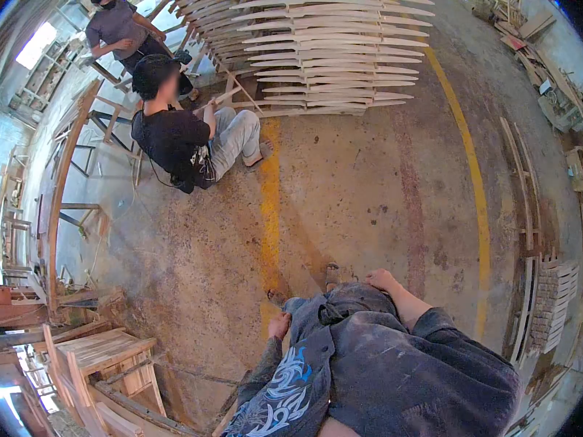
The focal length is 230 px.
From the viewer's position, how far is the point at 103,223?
1705 mm

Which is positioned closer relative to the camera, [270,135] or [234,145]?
[234,145]

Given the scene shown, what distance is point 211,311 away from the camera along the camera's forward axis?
4.663 ft

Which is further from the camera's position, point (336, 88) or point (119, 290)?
point (119, 290)

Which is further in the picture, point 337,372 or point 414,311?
point 414,311

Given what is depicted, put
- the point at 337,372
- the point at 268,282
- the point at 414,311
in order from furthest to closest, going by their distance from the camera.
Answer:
the point at 268,282 > the point at 414,311 > the point at 337,372

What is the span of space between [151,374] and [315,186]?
2.060 m

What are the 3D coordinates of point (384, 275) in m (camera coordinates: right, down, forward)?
(0.281, 0.170, 0.626)

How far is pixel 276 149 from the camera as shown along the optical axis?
1.554m

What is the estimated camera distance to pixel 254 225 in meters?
1.488

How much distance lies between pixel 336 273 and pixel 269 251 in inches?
17.69

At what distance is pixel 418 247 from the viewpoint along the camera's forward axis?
4.305ft

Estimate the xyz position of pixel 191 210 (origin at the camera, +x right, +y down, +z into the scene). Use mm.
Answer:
(-735, -57, 1547)

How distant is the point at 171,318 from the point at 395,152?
82.46 inches

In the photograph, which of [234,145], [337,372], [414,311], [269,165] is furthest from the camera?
[269,165]

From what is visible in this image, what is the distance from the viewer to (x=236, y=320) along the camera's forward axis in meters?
1.376

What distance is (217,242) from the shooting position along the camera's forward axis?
1.509 m

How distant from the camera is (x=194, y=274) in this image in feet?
4.863

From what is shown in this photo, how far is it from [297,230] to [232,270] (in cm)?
51.3

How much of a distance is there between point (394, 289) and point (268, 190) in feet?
3.668

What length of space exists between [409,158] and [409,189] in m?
0.242

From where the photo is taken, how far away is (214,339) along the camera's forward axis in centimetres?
138.8

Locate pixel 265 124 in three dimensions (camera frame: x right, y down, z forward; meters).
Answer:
(-0.193, -0.711, 1.588)
